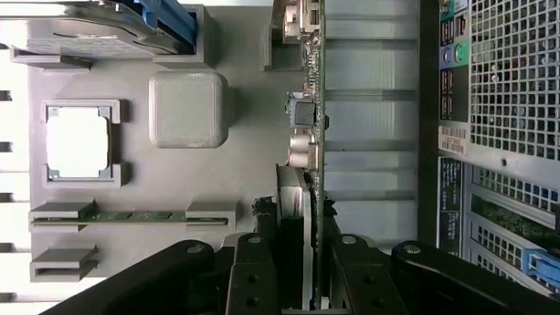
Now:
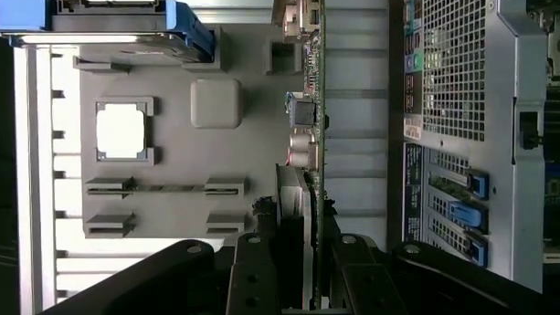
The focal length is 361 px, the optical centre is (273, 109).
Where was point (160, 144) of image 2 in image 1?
[129, 160]
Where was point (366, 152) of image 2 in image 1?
[389, 169]
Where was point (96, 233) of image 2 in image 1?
[44, 275]
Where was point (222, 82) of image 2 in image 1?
[196, 77]
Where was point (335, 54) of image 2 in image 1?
[347, 46]
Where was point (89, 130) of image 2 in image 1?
[37, 141]
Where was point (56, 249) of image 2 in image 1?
out of view
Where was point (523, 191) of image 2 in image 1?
out of view
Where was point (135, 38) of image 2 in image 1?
[64, 9]
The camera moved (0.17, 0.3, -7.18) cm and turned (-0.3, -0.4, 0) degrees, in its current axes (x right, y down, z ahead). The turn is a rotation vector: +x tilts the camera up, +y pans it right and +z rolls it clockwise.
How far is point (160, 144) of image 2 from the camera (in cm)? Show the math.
Match in image 1: (129, 160)
Lens distortion: small
With the camera's turn undone = (129, 160) rotated by (0.3, 0.4, 0) degrees = (132, 158)
Disparity in x = 132 - 160 = -28 px
Pixels from centre = 132 - 273 = -141 px
Depth = (focal length × move right - pixels from centre × move ahead) / disparity = (361 × 0.17 - (-141) × (-7.18)) / (-28) = (61.37 - 1012.38) / (-28) = -951.01 / (-28) = 34.0 cm
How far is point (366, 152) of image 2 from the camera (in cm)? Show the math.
Match in image 1: (389, 169)
Lens distortion: small
With the camera's turn undone = (389, 169) rotated by (0.3, 0.4, 0) degrees = (392, 167)
Disparity in x = 392 - 366 = 26 px
Pixels from centre = 392 - 273 = 119 px
Depth = (focal length × move right - pixels from centre × move ahead) / disparity = (361 × 0.17 - 119 × (-7.18)) / 26 = (61.37 - (-854.42)) / 26 = 915.79 / 26 = 35.2 cm
